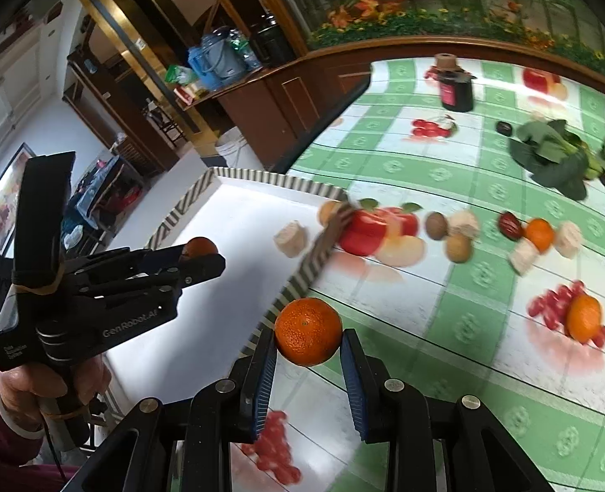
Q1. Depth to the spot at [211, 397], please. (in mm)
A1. Roughly 66 mm

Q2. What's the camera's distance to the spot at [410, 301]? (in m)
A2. Roughly 0.19 m

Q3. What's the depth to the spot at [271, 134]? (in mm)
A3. Roughly 1480 mm

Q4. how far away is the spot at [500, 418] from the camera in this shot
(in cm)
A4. Roughly 10 cm

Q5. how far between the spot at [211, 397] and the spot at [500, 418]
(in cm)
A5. Roughly 18 cm

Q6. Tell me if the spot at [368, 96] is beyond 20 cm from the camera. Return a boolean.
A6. True

